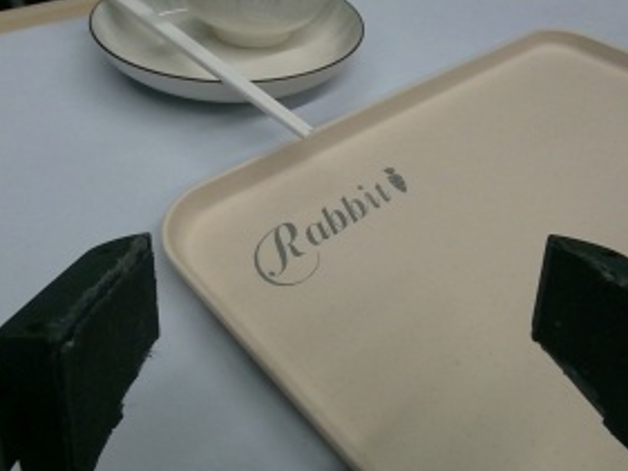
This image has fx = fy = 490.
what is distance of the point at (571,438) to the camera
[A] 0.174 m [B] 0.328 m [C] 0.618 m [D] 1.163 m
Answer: A
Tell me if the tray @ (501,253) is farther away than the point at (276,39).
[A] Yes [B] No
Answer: B
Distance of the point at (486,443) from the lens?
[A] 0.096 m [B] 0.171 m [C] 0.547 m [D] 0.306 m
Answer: B
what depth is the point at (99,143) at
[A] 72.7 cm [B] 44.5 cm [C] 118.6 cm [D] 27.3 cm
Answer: D
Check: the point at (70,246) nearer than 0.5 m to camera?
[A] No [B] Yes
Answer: B
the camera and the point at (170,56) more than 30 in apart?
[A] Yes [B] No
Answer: B
